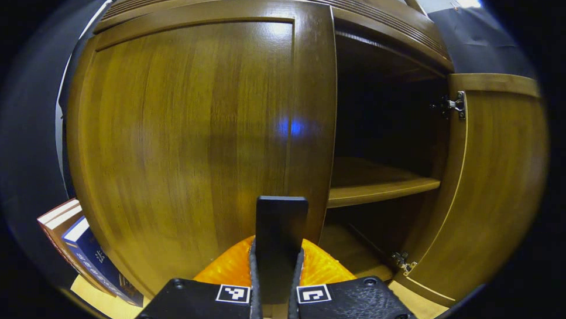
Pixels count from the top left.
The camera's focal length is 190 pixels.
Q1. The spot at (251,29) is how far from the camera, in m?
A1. About 0.106 m.

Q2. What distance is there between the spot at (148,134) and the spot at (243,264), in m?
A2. About 0.124 m.

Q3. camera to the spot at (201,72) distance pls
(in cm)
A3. About 10.9 cm.

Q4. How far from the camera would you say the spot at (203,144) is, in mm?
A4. About 122 mm.

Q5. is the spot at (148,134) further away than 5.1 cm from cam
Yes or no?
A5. Yes.

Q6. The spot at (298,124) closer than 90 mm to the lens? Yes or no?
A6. No.

